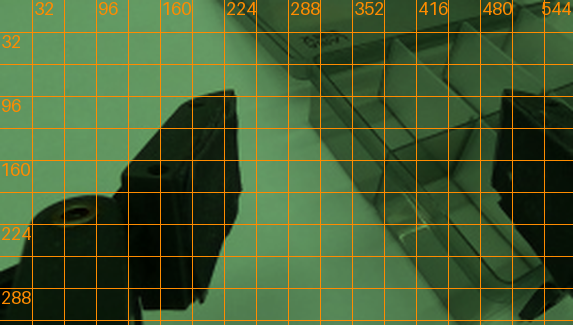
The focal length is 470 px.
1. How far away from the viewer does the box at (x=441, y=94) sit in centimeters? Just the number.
21.4
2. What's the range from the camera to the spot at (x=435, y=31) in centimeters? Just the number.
24.3
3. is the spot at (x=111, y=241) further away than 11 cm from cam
nope
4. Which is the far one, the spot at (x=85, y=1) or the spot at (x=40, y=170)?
spot at (x=85, y=1)
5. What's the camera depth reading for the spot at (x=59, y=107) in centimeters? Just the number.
24.4
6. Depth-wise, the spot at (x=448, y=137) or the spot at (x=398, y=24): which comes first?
spot at (x=448, y=137)
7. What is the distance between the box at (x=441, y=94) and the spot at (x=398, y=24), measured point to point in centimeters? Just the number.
11.0
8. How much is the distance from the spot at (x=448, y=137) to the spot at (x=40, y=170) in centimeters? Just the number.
17.8
